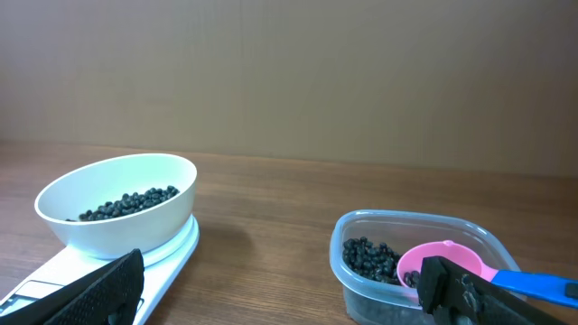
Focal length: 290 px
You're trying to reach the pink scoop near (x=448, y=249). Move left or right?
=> Right.
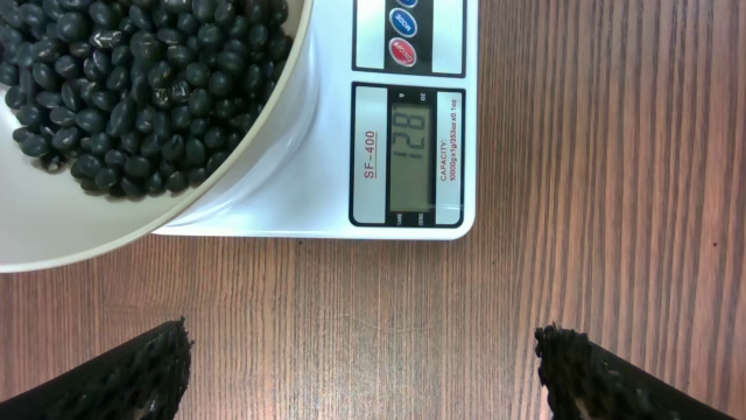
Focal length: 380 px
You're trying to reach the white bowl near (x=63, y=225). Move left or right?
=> Left.
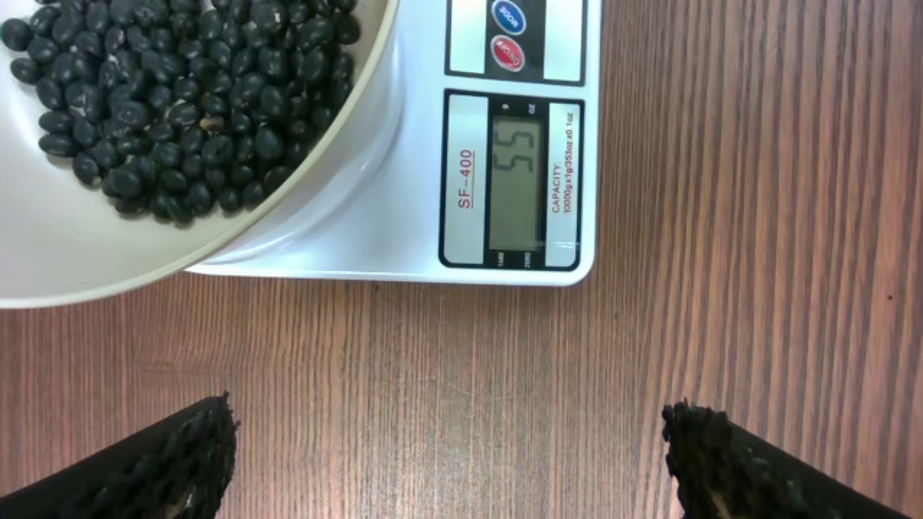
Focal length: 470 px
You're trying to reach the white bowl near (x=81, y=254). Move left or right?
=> Left.
